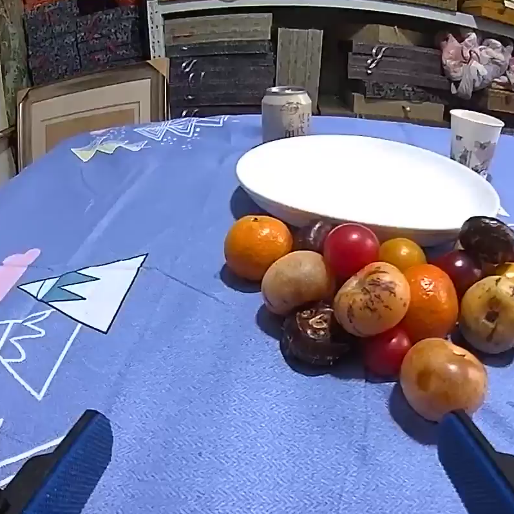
[request] How much jaw opening does the yellow-brown speckled fruit near 370,302 require?
[reply] 39 millimeters
[request] Who is nearer to the camera, the paper cup or the yellow-brown speckled fruit near 370,302?
[reply] The yellow-brown speckled fruit
[request] Tell me the distance between the paper cup near 474,131 and the white plate near 399,189.
[reply] 140 millimeters
